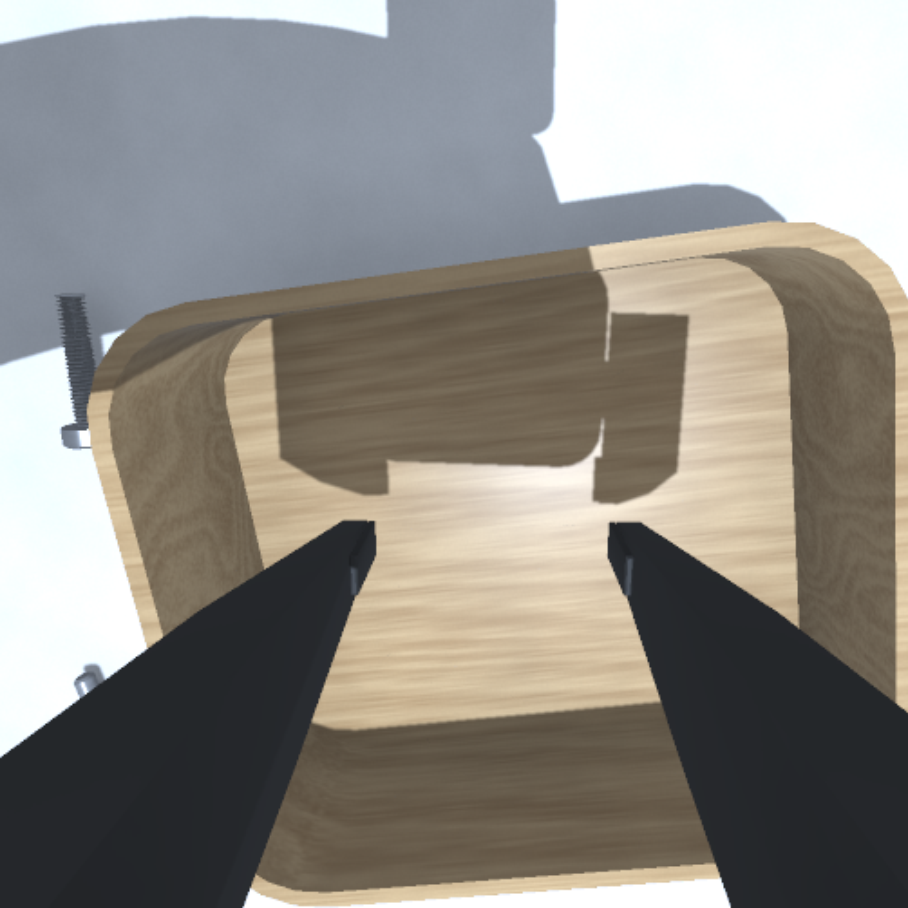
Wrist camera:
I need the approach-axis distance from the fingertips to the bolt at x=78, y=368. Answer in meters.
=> 0.028m.
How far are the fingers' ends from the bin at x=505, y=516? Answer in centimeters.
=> 2.9cm.
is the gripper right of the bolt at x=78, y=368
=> Yep.
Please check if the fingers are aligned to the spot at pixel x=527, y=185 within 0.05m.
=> Nope.
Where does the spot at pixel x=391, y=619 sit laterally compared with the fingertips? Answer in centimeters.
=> 3.5cm to the left.
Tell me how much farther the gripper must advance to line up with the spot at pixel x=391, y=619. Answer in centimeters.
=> 3.1cm.
